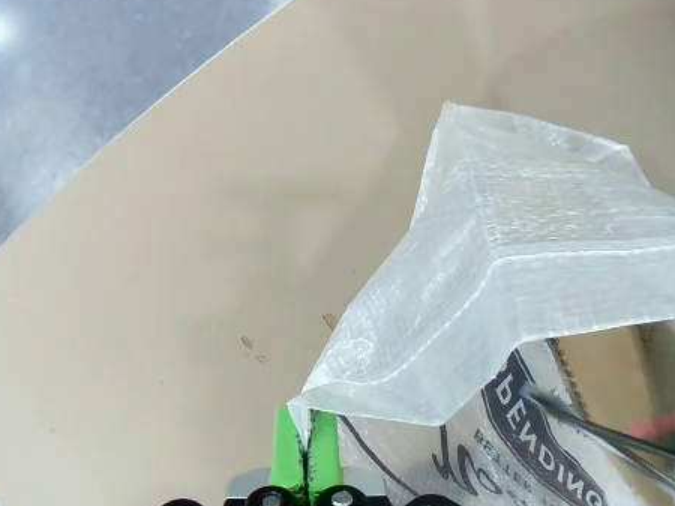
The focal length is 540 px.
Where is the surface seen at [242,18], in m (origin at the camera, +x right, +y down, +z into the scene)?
(-0.219, -0.555, 1.193)

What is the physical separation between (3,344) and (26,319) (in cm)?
3.6

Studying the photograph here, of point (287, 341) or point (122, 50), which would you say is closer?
point (287, 341)

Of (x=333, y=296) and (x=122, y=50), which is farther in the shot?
(x=122, y=50)

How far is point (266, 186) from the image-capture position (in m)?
0.34

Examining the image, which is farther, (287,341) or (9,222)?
(9,222)

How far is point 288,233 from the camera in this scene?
0.35m

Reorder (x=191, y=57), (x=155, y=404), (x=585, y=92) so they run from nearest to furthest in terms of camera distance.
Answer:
(x=585, y=92), (x=155, y=404), (x=191, y=57)

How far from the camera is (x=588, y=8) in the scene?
0.31 meters

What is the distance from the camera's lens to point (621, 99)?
314 millimetres

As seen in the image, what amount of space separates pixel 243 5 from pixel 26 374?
1.06m

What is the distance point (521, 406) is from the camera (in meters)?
0.29

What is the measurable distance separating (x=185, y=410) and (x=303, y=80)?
240 mm

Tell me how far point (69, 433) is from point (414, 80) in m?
0.36

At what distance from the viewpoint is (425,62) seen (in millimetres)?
328

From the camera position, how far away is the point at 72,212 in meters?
0.36

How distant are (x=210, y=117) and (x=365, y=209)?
4.66 inches

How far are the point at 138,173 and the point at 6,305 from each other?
0.521 feet

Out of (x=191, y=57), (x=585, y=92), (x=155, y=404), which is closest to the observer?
(x=585, y=92)

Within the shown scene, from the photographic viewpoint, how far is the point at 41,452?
38.2cm

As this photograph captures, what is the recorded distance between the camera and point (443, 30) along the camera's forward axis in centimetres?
32.5

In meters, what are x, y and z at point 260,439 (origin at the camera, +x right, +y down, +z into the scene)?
(-0.053, 0.129, 0.359)

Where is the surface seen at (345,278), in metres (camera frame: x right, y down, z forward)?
(0.005, 0.016, 0.344)
